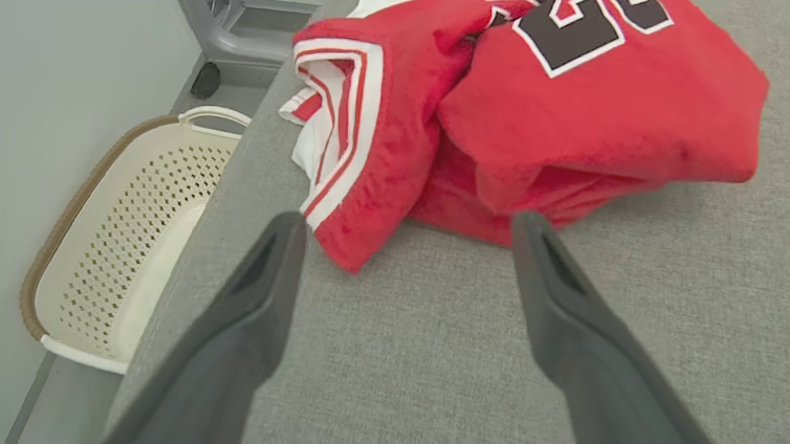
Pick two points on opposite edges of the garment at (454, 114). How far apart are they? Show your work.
Real size ≈ 25.2 cm
Edges: (295, 156), (732, 41)
Size in pixels = sqrt((732 - 295)^2 + (156 - 41)^2) = 452 px
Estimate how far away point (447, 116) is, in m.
0.238
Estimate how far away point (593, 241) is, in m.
0.274
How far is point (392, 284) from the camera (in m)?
0.273
